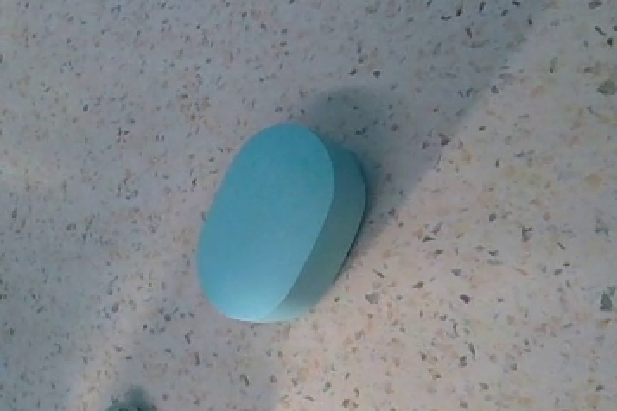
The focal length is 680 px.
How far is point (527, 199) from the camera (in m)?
0.175
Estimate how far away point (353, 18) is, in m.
0.214
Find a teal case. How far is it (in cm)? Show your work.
Location: (280, 228)
Edge pixels: (234, 319), (324, 138)
Span in pixels = √((324 - 234)² + (319 - 138)²) = 202 px
True span ≈ 5.8 cm
Distance from the camera = focal length × true span / span in pixels = 680 × 5.8 / 202 = 19.5 cm
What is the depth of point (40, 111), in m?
0.311
